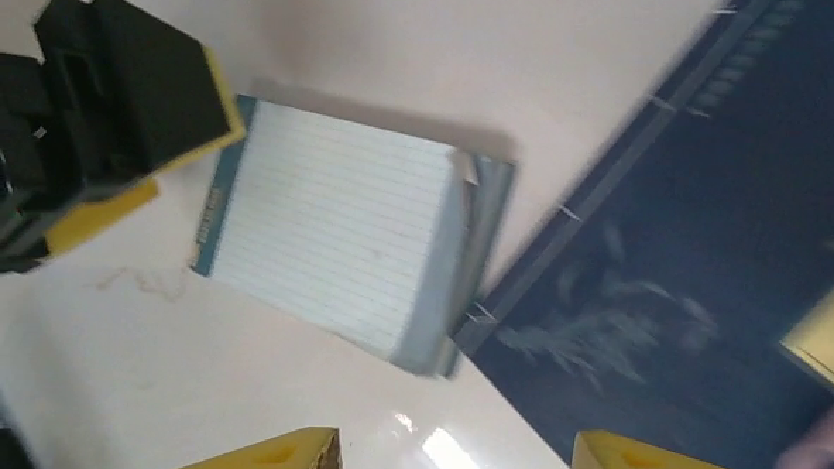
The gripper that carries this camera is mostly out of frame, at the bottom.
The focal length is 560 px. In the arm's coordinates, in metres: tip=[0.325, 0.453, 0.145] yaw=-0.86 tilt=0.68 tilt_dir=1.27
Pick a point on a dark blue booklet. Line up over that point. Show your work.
Dark blue booklet: at (706, 269)
Where the gripper would land: (578, 380)
Error right in the image ≈ 0.042 m
Error up in the image ≈ 0.038 m
Image right, in the arm's axes = (cos(yaw), sin(yaw)) = (cos(-0.86), sin(-0.86)) = (0.652, -0.758)
Image up, in the arm's axes = (-sin(yaw), cos(yaw)) = (0.758, 0.652)
Move = error right · image right + error up · image up = 0.042 · (0.652, -0.758) + 0.038 · (0.758, 0.652) = (0.056, -0.007) m
New position = tip + move = (0.325, 0.453) + (0.056, -0.007) = (0.381, 0.446) m
Distance to move = √(0.056² + (-0.007)²) = 0.056 m
Lined up before the move (within 0.02 m)? 0.056 ≥ 0.02, so no
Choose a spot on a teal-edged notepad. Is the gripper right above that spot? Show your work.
Teal-edged notepad: at (340, 236)
Where the gripper would land: (578, 380)
Error right in the image ≈ -0.101 m
Error up in the image ≈ 0.056 m
Image right, in the arm's axes = (cos(yaw), sin(yaw)) = (cos(-0.86), sin(-0.86)) = (0.652, -0.758)
Image up, in the arm's axes = (-sin(yaw), cos(yaw)) = (0.758, 0.652)
Move = error right · image right + error up · image up = -0.101 · (0.652, -0.758) + 0.056 · (0.758, 0.652) = (-0.023, 0.113) m
New position = tip + move = (0.325, 0.453) + (-0.023, 0.113) = (0.302, 0.566) m
Distance to move = √((-0.023)² + 0.113²) = 0.115 m
Lined up (within 0.02 m)? 0.115 ≥ 0.02, so no
